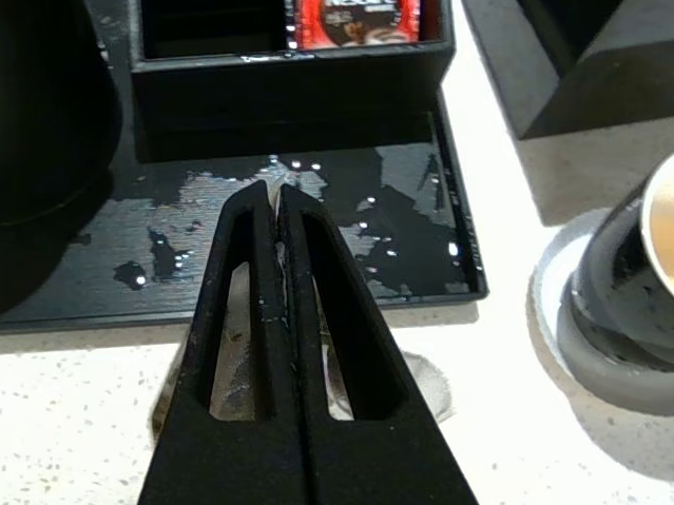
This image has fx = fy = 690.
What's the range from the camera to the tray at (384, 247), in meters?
0.370
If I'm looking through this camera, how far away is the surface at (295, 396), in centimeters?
9.2
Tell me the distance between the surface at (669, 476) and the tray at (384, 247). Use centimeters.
17.2
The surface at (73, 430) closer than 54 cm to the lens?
Yes.
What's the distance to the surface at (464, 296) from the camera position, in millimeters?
362
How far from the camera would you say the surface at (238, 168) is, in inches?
14.8
